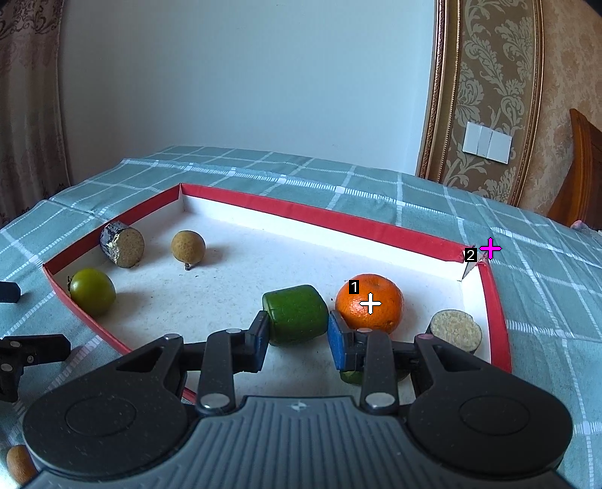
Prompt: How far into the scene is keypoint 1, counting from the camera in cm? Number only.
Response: 16

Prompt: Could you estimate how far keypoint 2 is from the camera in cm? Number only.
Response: 30

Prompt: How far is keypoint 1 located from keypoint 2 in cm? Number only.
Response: 25

